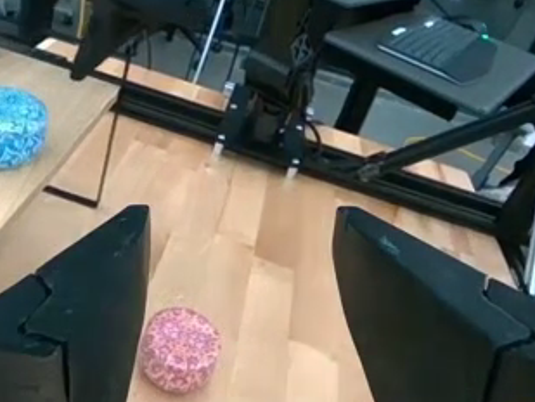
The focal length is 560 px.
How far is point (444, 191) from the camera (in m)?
0.81
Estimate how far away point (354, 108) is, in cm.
140.6
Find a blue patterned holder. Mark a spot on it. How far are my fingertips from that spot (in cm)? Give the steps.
Where the fingertips would meet: at (240, 231), depth ≈ 11.0 cm
Blue patterned holder: at (0, 111), depth ≈ 39.0 cm
Ahead = object depth - fingertip depth = 39.0 - 11.0 = 28.0 cm
Right of the fingertips ≈ -14.0 cm
Down from the fingertips ≈ -3.4 cm
Distance = √(ahead² + right² + down²) = √(28.0² + (-14.0)² + (-3.4)²) = 31.5 cm
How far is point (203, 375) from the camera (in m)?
0.43
